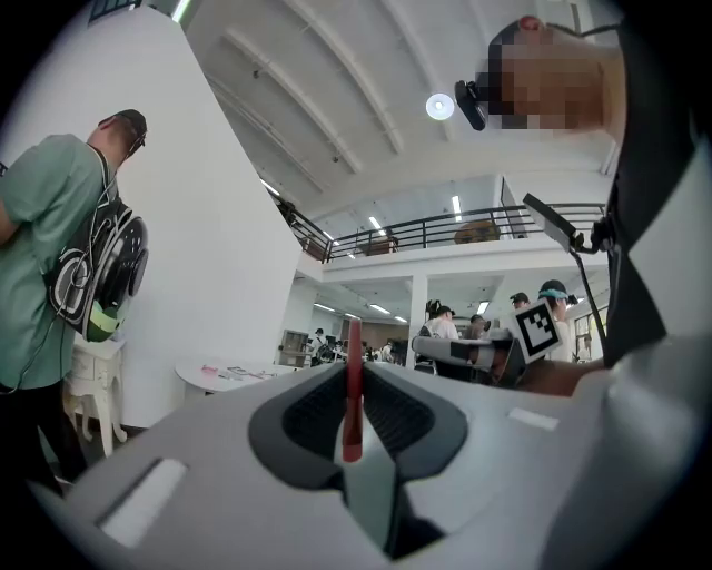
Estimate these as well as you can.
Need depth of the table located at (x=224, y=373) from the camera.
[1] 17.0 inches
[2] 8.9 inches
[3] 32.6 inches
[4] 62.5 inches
3
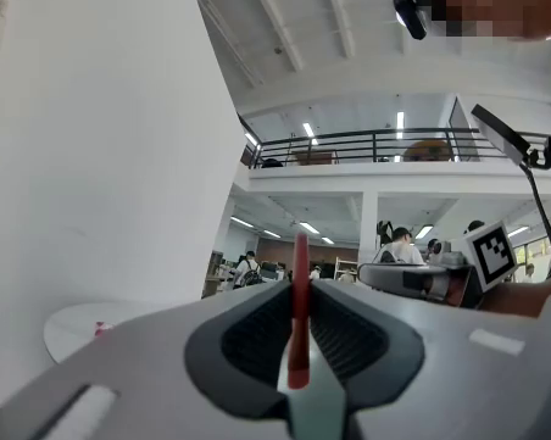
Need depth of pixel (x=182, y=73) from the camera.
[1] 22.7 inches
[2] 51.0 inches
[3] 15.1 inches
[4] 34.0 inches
4
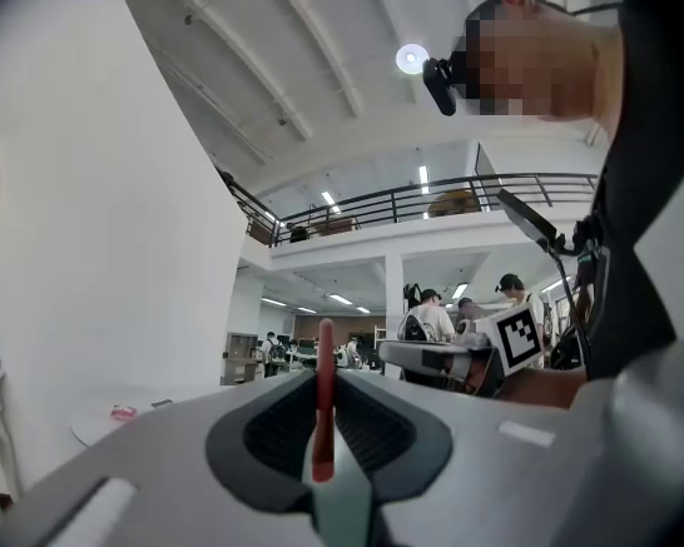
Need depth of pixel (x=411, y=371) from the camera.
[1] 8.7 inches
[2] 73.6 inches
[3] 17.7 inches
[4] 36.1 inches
1
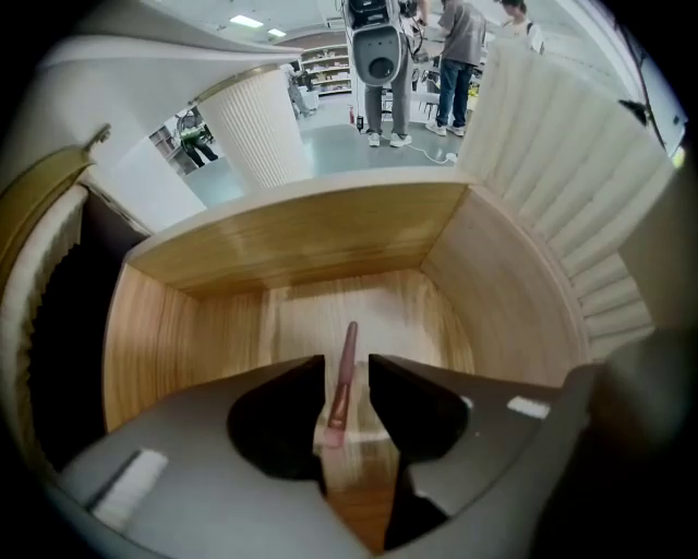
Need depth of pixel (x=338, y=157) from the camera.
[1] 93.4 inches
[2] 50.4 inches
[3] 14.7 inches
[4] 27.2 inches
2
